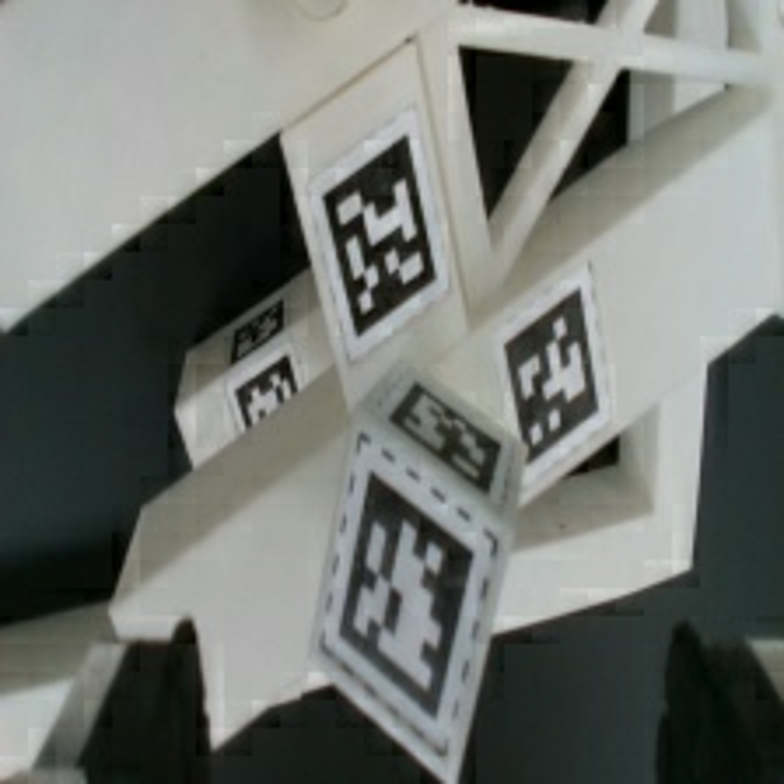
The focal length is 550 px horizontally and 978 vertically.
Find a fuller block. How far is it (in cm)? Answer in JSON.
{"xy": [418, 558], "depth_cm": 9.9}
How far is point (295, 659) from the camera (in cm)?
13.3
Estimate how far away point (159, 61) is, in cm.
11.0
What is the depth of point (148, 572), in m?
0.126
